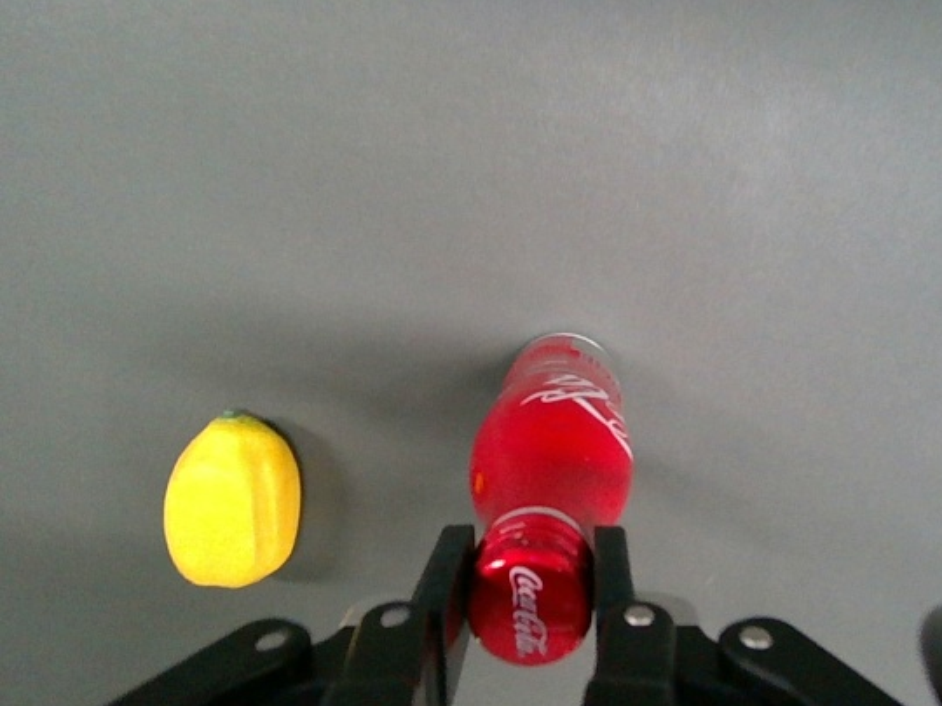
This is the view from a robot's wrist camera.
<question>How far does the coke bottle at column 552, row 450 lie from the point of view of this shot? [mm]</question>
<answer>It's 175 mm away.</answer>
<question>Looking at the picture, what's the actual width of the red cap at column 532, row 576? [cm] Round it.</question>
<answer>Something like 2 cm.</answer>
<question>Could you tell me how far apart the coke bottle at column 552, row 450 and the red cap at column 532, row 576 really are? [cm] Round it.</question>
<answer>It's about 5 cm.</answer>
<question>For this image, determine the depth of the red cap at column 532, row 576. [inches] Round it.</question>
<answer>5 in.</answer>
